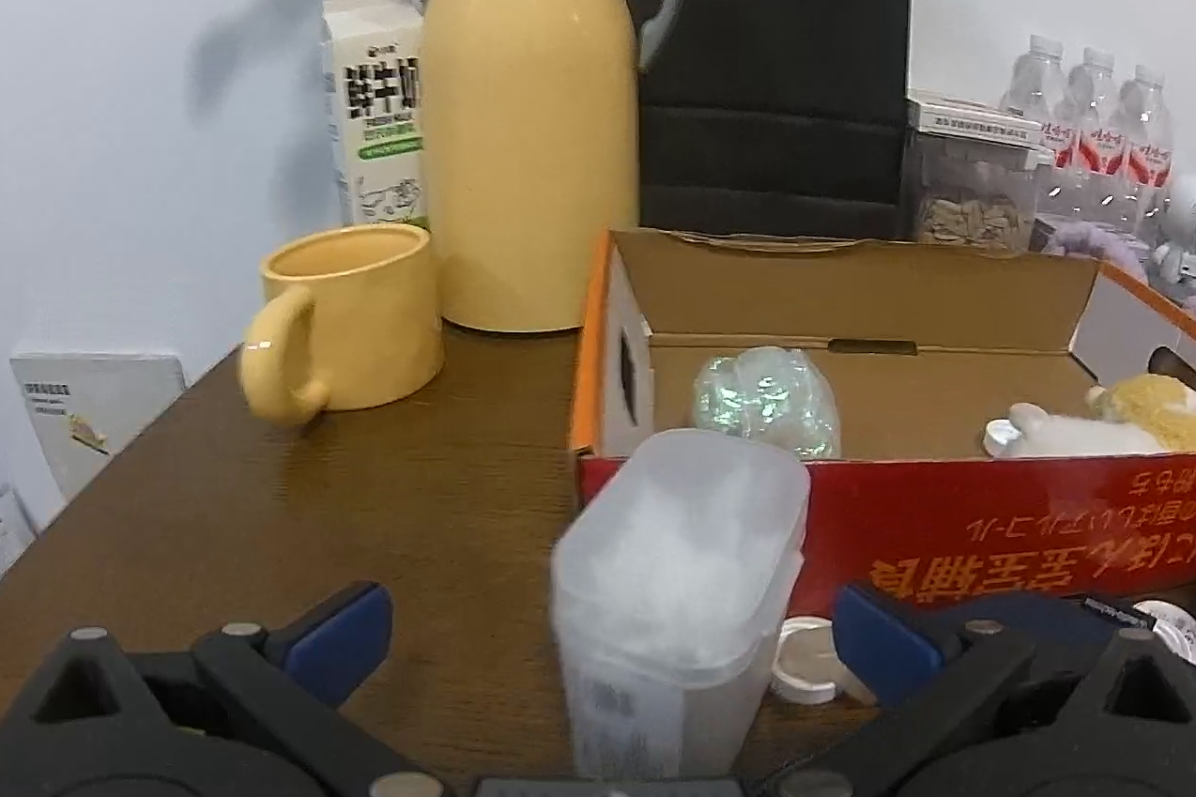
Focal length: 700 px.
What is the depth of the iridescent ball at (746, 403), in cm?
27.2
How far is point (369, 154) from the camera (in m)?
0.465
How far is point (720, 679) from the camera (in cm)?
12.4
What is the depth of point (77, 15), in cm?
56.6
